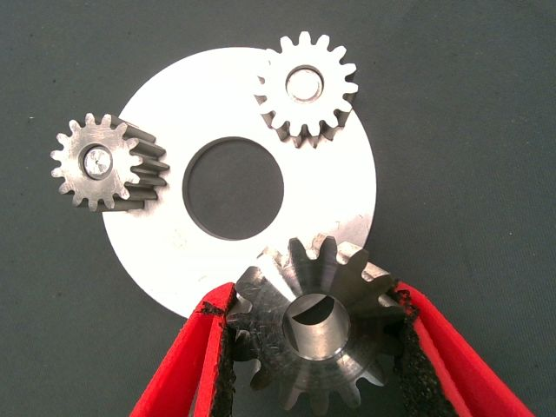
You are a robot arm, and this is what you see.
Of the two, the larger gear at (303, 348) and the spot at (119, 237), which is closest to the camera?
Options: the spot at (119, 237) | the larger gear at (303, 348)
the larger gear at (303, 348)
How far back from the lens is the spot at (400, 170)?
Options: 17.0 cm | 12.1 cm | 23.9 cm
17.0 cm
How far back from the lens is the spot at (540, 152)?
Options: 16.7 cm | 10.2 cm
16.7 cm
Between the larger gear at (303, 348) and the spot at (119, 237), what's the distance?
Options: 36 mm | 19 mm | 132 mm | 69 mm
132 mm
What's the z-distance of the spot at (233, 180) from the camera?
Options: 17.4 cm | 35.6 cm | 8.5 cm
17.4 cm
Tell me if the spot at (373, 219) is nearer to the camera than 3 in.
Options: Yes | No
No
